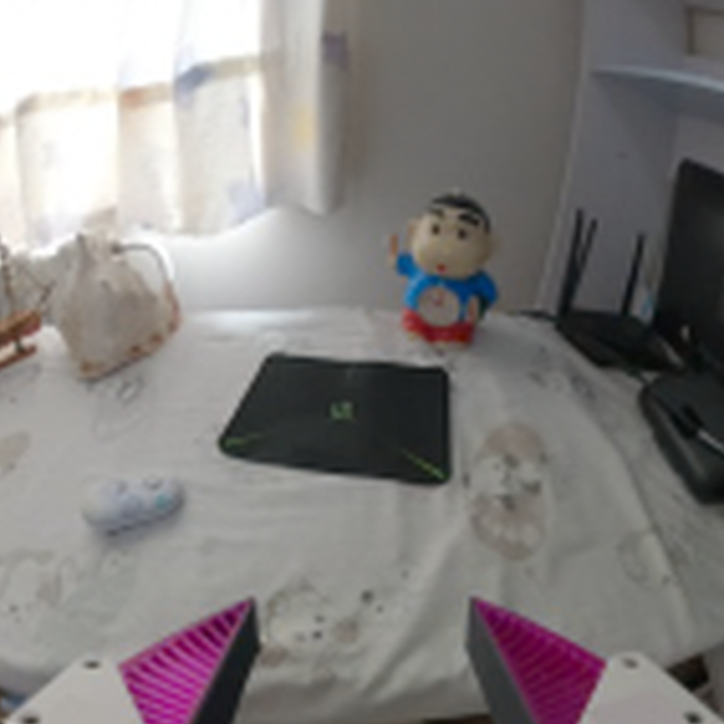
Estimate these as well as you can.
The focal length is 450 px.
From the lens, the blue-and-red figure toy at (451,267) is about 23 in away.
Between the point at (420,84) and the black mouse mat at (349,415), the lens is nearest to the black mouse mat at (349,415).
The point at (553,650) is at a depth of 4 in.
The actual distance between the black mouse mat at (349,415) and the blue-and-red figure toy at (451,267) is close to 10 in.
